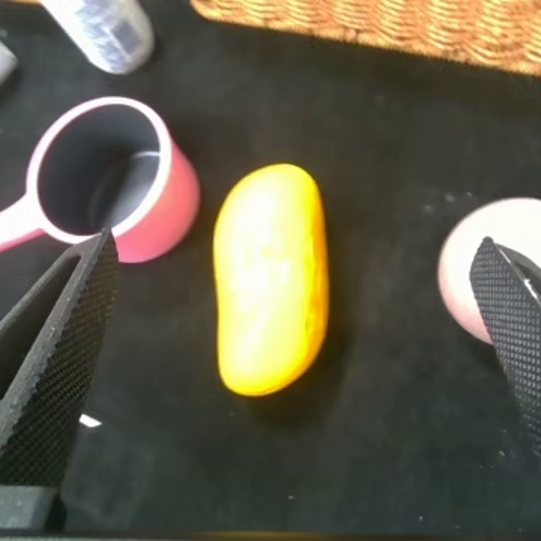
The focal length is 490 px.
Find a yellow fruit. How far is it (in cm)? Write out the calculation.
Pixel: (269, 227)
Edges: (266, 168), (276, 390)
Apparent span = sqrt((276 - 266)^2 + (390 - 168)^2) = 222 px
True span: about 11.2 cm
Distance = focal length * true span / apparent span = 490 * 11.2 / 222 = 24.7 cm
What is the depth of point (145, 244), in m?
0.277
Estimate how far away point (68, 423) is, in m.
0.094
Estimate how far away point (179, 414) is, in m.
0.272
